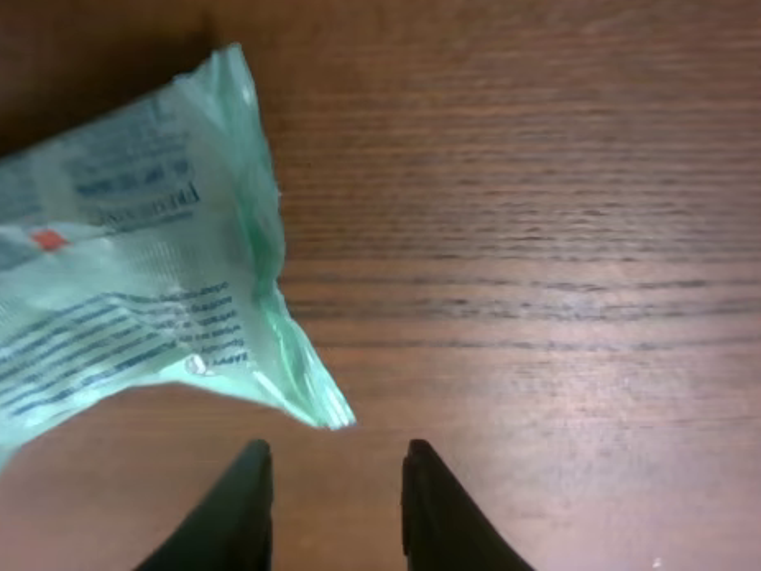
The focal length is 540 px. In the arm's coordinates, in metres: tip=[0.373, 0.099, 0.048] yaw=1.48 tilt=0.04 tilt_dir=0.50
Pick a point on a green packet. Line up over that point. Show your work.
Green packet: at (74, 315)
Where the gripper would land: (328, 305)
Gap right in the image: about -0.051 m
Gap up in the image: about 0.018 m
Image right, in the arm's axes = (cos(yaw), sin(yaw)) = (cos(1.48), sin(1.48)) = (0.091, 0.996)
Image up, in the arm's axes = (-sin(yaw), cos(yaw)) = (-0.996, 0.091)
Move = gap right * image right + gap up * image up = -0.051 * (0.091, 0.996) + 0.018 * (-0.996, 0.091) = (-0.023, -0.049) m
New position = tip + move = (0.373, 0.099) + (-0.023, -0.049) = (0.350, 0.050) m
Distance to move = sqrt((-0.023)^2 + (-0.049)^2) = 0.054 m
Lined up before moving (within 0.02 m)? 0.054 >= 0.02, so no
